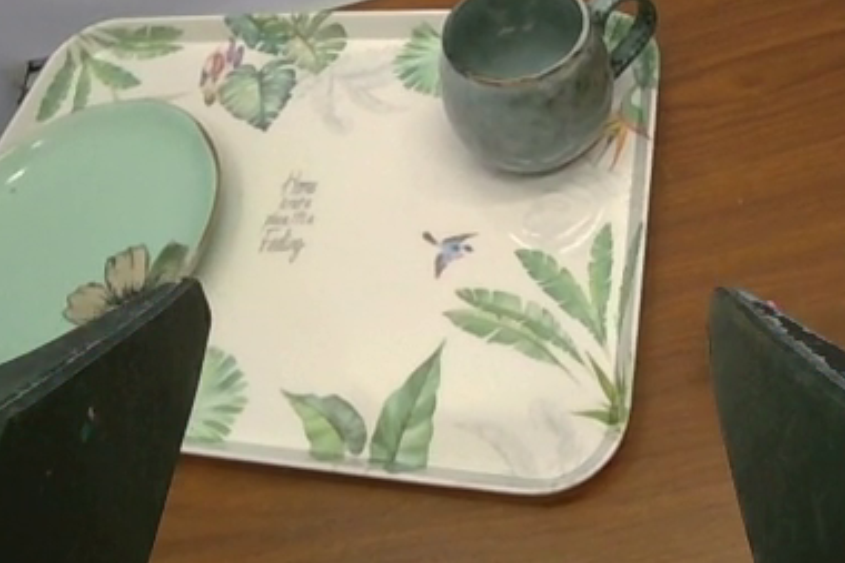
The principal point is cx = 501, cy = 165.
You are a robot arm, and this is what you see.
Give me the signed offset of the grey mug from the camera along each of the axes x right, y down, z forward, in centimetres. -> (0.5, -6.6, 48.9)
